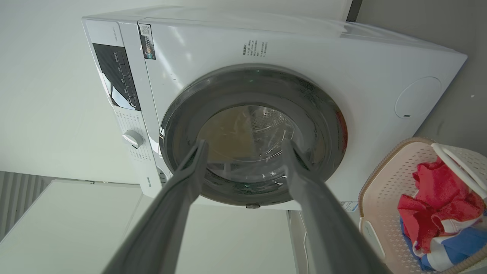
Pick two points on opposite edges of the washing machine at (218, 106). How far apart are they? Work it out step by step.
True size: about 79.8 cm
Opposite edges: (107, 97), (420, 124)
Size in the image = sqrt((420 - 107)^2 + (124 - 97)^2) = 314 px
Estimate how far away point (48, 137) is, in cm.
157.6
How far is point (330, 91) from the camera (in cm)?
42.6
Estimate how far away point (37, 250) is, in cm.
144.4
